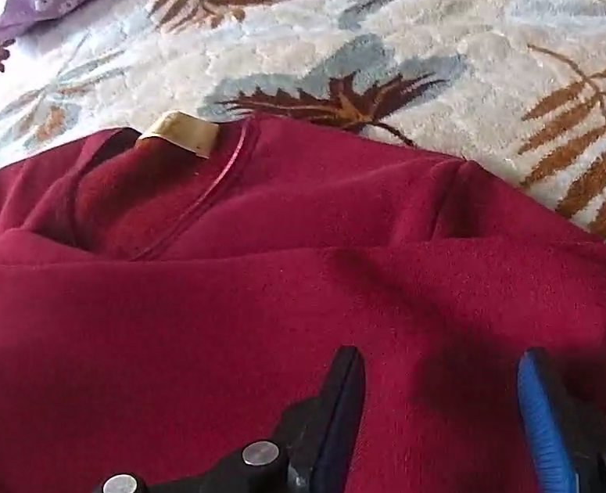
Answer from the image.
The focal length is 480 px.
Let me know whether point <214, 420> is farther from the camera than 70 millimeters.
Yes
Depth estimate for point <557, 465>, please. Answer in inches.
2.9 inches, roughly.
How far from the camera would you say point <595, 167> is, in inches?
That's 7.0 inches.
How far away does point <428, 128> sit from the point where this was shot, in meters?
0.218 meters.
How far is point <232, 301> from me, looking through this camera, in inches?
6.6 inches or so.
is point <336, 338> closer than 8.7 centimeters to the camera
No
